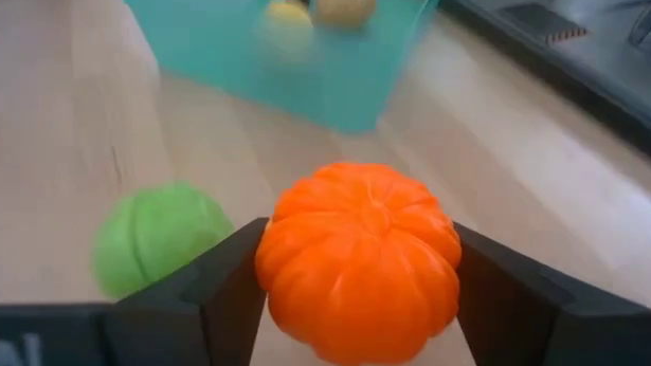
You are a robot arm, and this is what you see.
Question: Out of point (x=183, y=214) and point (x=114, y=25), which is closer in? Reply in plain English.
Answer: Looking at point (x=183, y=214) and point (x=114, y=25), what sits nearer the lens is point (x=183, y=214).

Question: The ribbed orange pumpkin at (x=357, y=261) — depth? Reply in plain English.
Answer: The ribbed orange pumpkin at (x=357, y=261) is at a depth of 7.5 cm.

Question: Please give distance of the ribbed orange pumpkin at (x=357, y=261) from point (x=183, y=214). Reply in plain English.
Answer: A straight line from the ribbed orange pumpkin at (x=357, y=261) to point (x=183, y=214) would be 8.6 cm long.

Question: Distance of point (x=7, y=275) from the lens? Reply in plain English.
Answer: The distance between the lens and point (x=7, y=275) is 14.9 cm.

